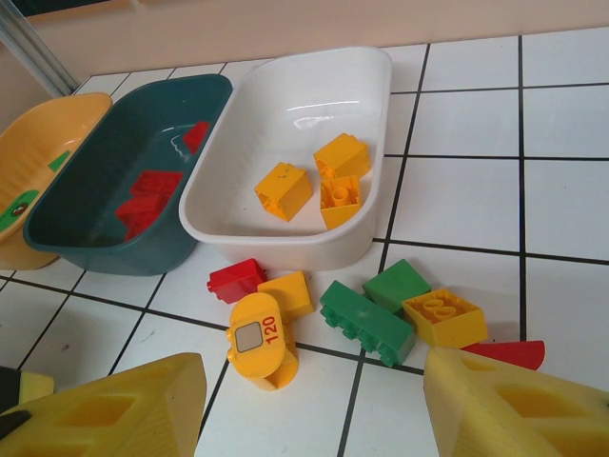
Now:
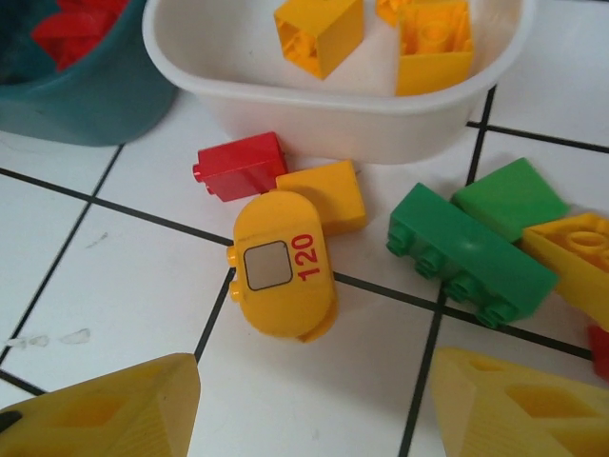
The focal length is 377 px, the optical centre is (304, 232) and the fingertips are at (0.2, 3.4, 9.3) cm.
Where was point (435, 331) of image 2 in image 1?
[359, 374]
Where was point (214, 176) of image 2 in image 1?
[219, 288]
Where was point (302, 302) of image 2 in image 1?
[268, 356]
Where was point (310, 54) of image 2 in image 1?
[278, 208]
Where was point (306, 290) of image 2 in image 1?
[270, 349]
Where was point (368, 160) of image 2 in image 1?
[314, 269]
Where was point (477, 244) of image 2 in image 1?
[367, 312]
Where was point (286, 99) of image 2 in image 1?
[253, 243]
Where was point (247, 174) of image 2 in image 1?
[241, 285]
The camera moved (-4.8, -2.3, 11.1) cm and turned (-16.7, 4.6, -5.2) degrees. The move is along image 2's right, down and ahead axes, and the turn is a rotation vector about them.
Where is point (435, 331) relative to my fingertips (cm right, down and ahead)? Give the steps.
Same point in image 1: (359, 374)
Lens distortion: small
Corrected for the turn = (359, 374) rotated by (16.7, -4.6, 5.2) degrees = (318, 260)
Shift in x = 318 - 435 = -117 px
Pixels from centre = 318 - 304 = 14 px
Depth = (focal length * move right - pixels from centre * move ahead) / shift = (377 * (-4.8) - 14 * 11.1) / (-117) = (-1809.6 - 155.4) / (-117) = -1965 / (-117) = 16.8 cm
Right of the camera = (x - centre x) * depth / focal length = (435 - 304) * 16.8 / 377 = 5.8 cm
Down from the camera = (y - centre y) * depth / focal length = (331 - 232) * 16.8 / 377 = 4.4 cm
Offset = (right, down, depth) - fingertips = (5.8, 4.4, 16.8) - (0.2, 3.4, 9.3) = (5.6, 1.0, 7.5) cm
Would the fingertips close on that exact spot? no
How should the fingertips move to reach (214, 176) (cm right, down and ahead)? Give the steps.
Same point in image 1: (219, 288)
Lens distortion: small
Corrected for the turn = (219, 288) rotated by (16.7, -4.6, 5.2) degrees = (186, 168)
Shift in x = 186 - 214 = -28 px
Pixels from centre = 186 - 304 = -118 px
Depth = (focal length * move right - pixels from centre * move ahead) / shift = (377 * (-4.8) - (-118) * 11.1) / (-28) = (-1809.6 - (-1309.8)) / (-28) = -499.8 / (-28) = 17.9 cm
Right of the camera = (x - centre x) * depth / focal length = (214 - 304) * 17.9 / 377 = -4.3 cm
Down from the camera = (y - centre y) * depth / focal length = (176 - 232) * 17.9 / 377 = -2.7 cm
Offset = (right, down, depth) - fingertips = (-4.3, -2.7, 17.9) - (0.2, 3.4, 9.3) = (-4.5, -6.1, 8.6) cm
Would the fingertips close on that exact spot? no
